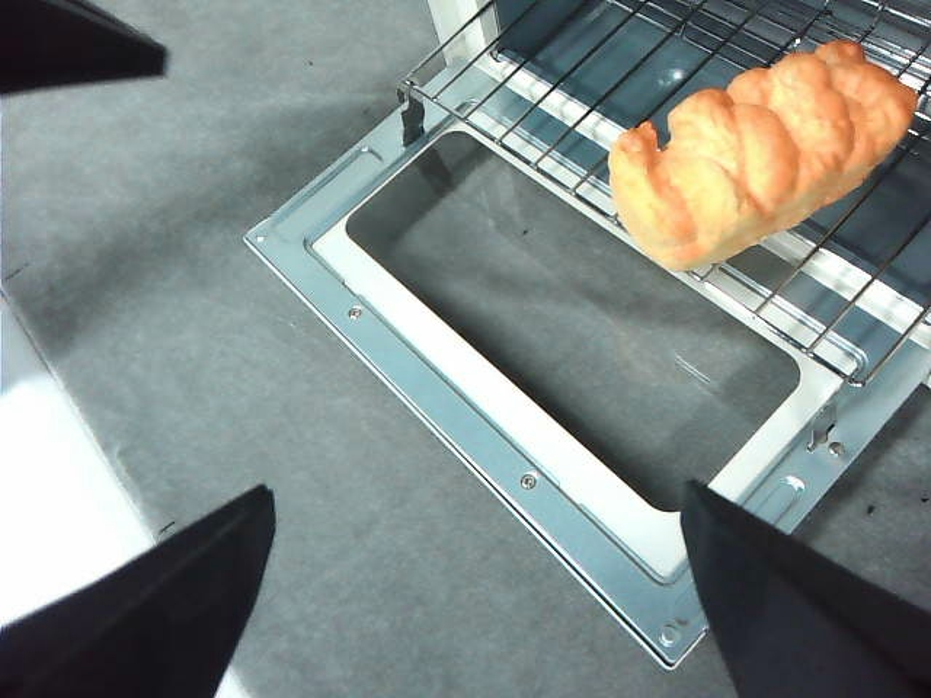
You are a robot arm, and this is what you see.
(1) Before I do anything, I need to know how wide the bread at (767, 149) is. Use a full sentence.
Solution: A grasp on the bread at (767, 149) requires a jaw opening of about 2.2 inches.
(2) Who is nearer to the camera, the oven at (597, 378) or the bread at (767, 149)? Use a full sentence.
Solution: Between the oven at (597, 378) and the bread at (767, 149), the lens is nearest to the bread.
